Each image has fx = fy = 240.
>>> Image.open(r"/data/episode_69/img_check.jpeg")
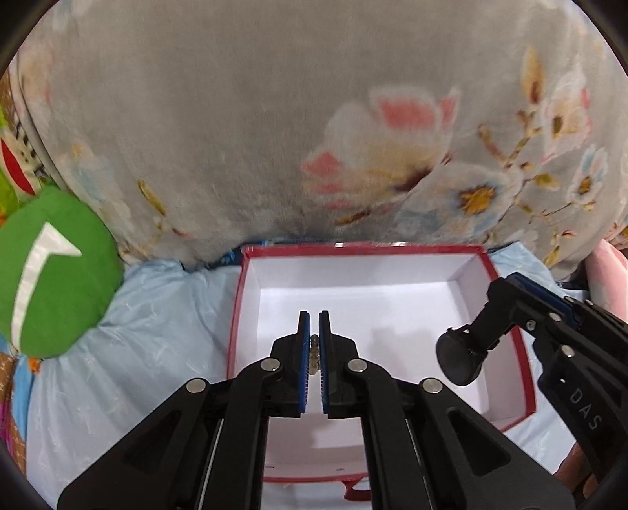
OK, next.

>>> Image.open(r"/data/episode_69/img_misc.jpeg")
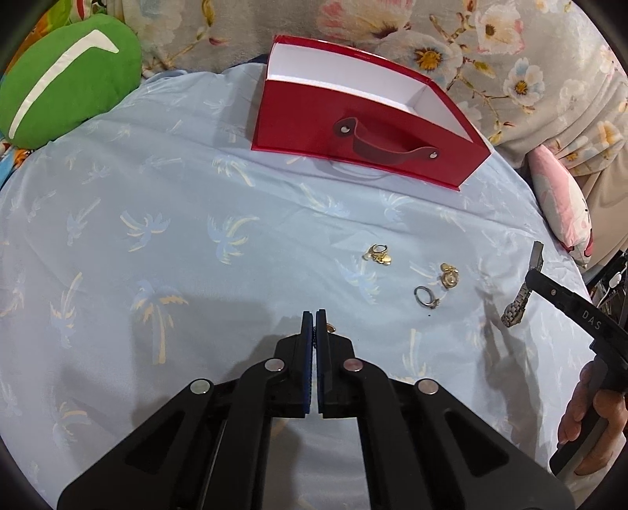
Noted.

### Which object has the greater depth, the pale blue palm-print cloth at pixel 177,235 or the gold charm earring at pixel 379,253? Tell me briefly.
the gold charm earring

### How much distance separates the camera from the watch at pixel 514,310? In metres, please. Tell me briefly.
Approximately 0.174 meters.

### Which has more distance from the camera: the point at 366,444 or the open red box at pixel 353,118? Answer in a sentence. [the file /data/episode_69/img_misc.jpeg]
The open red box at pixel 353,118 is deeper.

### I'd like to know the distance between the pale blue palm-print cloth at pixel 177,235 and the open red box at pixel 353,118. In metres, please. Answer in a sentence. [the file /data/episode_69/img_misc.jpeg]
They're about 0.205 meters apart.

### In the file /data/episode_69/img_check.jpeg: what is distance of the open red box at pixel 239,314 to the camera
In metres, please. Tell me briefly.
Looks like 0.235 meters.

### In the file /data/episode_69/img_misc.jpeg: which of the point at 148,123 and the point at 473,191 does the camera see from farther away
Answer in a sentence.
The point at 473,191 sits farther back.

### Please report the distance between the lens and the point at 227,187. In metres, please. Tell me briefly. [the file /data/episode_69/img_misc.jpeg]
Approximately 0.209 meters.

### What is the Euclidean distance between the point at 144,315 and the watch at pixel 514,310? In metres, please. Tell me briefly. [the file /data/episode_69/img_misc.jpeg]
Estimated: 0.315 meters.

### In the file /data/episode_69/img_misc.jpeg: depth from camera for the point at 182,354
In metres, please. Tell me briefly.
0.121 meters from the camera.

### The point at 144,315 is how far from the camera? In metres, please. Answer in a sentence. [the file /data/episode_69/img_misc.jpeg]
It's 0.126 meters away.

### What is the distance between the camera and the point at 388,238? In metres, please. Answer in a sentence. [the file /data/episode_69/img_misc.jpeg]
That's 0.222 meters.

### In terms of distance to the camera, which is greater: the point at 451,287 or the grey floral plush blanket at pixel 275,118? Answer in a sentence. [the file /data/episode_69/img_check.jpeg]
The more distant is the point at 451,287.

